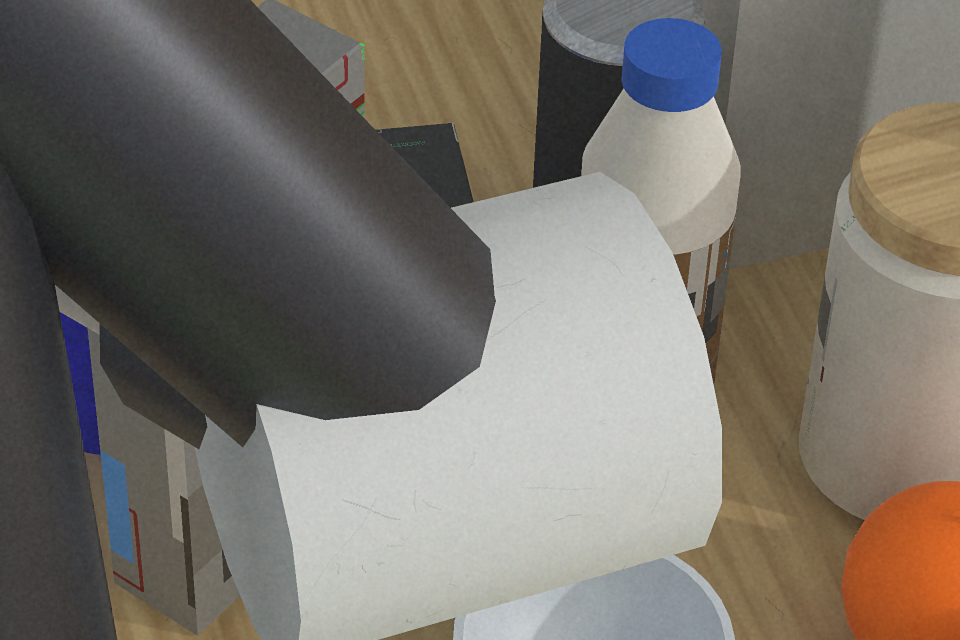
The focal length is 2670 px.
Need to know how much deeper the surface at (827,224) is than the surface at (720,637). Give it in meters.
Answer:
around 0.163 m
Need to know how much deeper the surface at (762,14) is than the surface at (293,509). Give it in meters.
Answer:
around 0.410 m
Estimate how far from the lens the surface at (794,472) is. Give it in meters.
Answer:
around 0.906 m
Depth of the surface at (797,490) from the viewer? Give it in meters.
Answer:
around 0.900 m
i need the depth for the surface at (849,470)
Give it in meters.
Answer:
around 0.874 m
